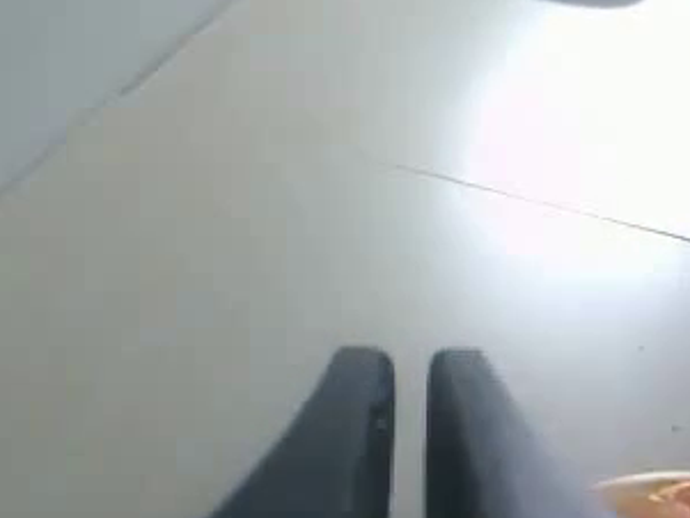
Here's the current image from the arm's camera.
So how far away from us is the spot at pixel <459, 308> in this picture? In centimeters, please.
Around 61.3 cm.
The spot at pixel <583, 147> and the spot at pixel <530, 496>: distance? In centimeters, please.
Approximately 73.5 cm.
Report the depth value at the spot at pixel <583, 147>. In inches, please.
Looks like 31.4 in.
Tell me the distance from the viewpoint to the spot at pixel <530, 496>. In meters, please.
The spot at pixel <530, 496> sits about 0.086 m away.
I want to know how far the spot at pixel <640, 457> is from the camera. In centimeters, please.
Somewhere near 53.4 cm.
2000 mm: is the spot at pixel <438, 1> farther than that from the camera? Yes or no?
No
